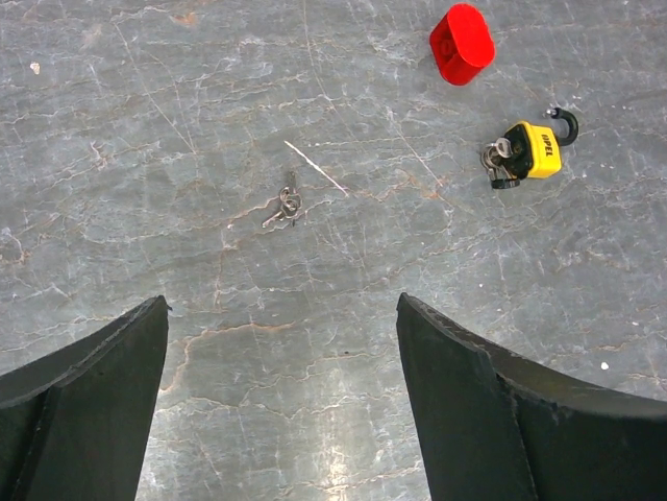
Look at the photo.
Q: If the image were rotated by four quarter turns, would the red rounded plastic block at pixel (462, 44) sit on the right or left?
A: right
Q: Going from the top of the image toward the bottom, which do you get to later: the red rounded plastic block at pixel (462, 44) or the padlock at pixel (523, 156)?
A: the padlock
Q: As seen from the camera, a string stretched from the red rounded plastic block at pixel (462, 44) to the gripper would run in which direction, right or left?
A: left
